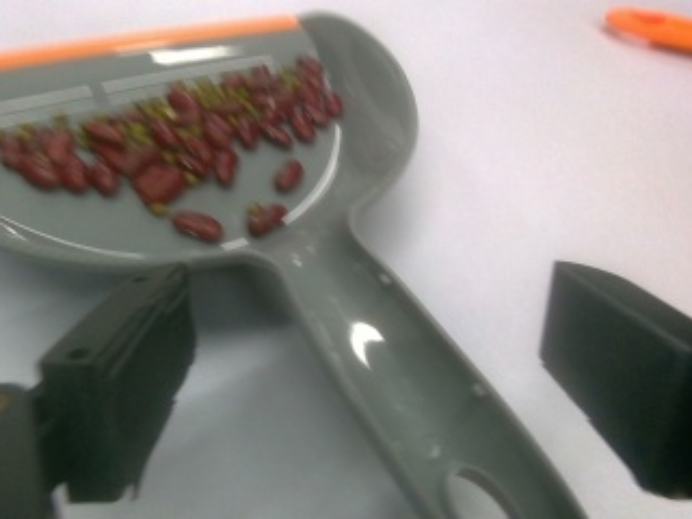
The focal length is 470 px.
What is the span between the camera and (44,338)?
12.6cm

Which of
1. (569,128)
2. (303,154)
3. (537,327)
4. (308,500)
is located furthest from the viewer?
(569,128)

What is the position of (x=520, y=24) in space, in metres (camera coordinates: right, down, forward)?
(0.113, -0.153, 0.311)

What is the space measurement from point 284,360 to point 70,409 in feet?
0.275

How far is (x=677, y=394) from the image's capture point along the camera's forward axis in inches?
2.61

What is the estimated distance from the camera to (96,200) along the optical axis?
155 millimetres

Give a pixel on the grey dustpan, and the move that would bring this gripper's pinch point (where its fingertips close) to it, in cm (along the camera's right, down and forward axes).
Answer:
[189,130], offset (-6.5, -5.8, 6.5)

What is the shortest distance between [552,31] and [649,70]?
66 mm

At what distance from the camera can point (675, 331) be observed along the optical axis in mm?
69

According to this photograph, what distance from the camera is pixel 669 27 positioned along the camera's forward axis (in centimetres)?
32.0

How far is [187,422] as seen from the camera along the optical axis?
0.124 metres

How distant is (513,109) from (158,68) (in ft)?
0.577

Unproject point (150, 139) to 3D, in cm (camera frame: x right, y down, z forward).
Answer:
(-7.4, -4.5, 17.3)

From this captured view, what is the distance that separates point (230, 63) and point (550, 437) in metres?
0.189

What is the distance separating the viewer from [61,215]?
14.9cm

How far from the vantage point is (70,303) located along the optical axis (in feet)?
0.437

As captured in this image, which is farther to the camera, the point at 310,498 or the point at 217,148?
the point at 217,148

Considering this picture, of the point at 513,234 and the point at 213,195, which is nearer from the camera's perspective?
the point at 213,195
